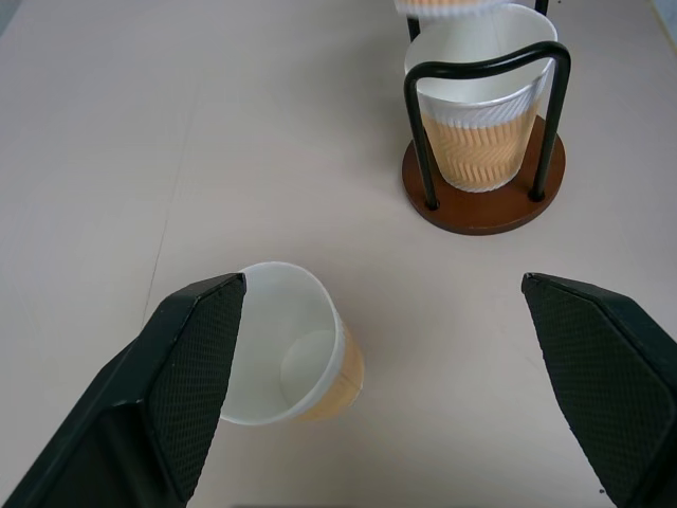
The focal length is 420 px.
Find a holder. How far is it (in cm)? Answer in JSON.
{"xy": [499, 211], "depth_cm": 26.3}
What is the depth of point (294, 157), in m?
0.336
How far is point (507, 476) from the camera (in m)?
0.211
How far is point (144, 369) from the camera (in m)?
0.061
